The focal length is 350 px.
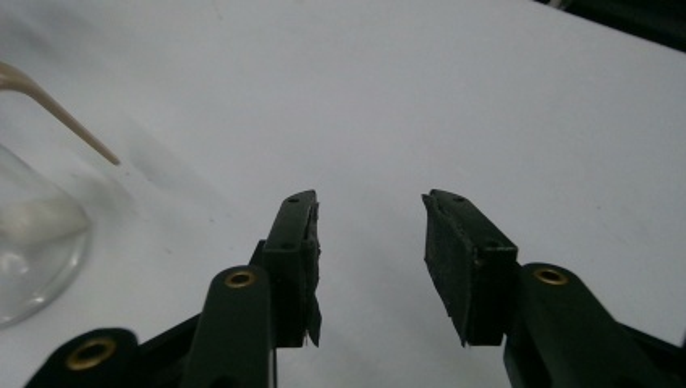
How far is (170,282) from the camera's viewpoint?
180 mm

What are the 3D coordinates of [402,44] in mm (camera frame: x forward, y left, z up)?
(278, -47, 118)

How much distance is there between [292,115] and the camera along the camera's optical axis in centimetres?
23.9

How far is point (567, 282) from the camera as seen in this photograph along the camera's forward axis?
0.066m

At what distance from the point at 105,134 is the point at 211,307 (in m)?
0.226

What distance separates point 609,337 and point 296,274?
5.4 cm

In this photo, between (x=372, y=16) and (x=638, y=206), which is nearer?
(x=638, y=206)

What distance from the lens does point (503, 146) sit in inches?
8.80

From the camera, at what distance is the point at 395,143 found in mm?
226

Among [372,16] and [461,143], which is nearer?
[461,143]

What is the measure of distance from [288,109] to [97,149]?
125mm

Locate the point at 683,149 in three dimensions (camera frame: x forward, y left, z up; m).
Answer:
(0.221, -0.216, 0.028)

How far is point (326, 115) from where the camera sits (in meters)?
0.239

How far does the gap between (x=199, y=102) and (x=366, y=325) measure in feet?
0.615

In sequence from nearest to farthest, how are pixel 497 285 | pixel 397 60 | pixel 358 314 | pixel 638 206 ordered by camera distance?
pixel 497 285, pixel 358 314, pixel 638 206, pixel 397 60

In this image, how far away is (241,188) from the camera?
210 millimetres

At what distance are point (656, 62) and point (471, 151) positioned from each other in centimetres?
17.7

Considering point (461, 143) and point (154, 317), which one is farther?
point (461, 143)

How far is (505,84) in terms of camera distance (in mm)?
253

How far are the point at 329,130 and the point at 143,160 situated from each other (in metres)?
0.120

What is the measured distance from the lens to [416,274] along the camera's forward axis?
0.181 meters

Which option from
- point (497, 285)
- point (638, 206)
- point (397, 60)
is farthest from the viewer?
point (397, 60)

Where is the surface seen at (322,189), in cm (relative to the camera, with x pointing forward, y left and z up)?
(20.8, 1.2, 0.2)
